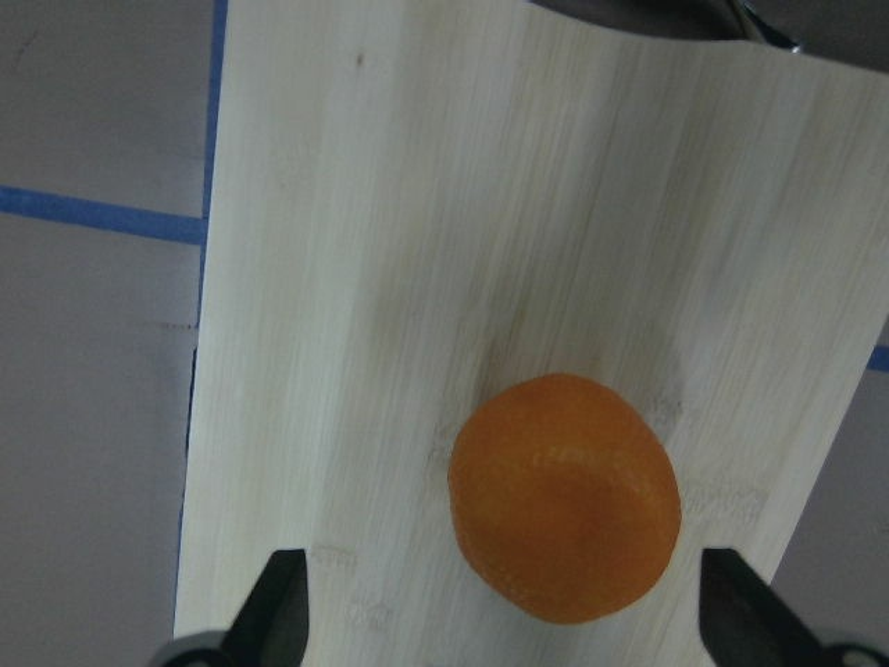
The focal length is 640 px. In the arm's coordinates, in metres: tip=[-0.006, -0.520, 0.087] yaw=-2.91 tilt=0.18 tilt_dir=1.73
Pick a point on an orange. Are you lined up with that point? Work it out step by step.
Orange: at (566, 513)
Where the gripper would land: (493, 517)
Gap right in the picture ≈ 0.020 m
Gap up in the picture ≈ 0.002 m
Picture right, in the arm's axes = (cos(yaw), sin(yaw)) = (cos(-2.91), sin(-2.91)) = (-0.973, -0.230)
Picture up, in the arm's axes = (-sin(yaw), cos(yaw)) = (0.230, -0.973)
Move = gap right × picture right + gap up × picture up = 0.020 × (-0.973, -0.230) + 0.002 × (0.230, -0.973) = (-0.019, -0.007) m
New position = tip + move = (-0.006, -0.520) + (-0.019, -0.007) = (-0.025, -0.527) m
Length of the move = √((-0.019)² + (-0.007)²) = 0.02025 m
Lined up (within 0.02 m)? 0.02025 ≥ 0.02, so no
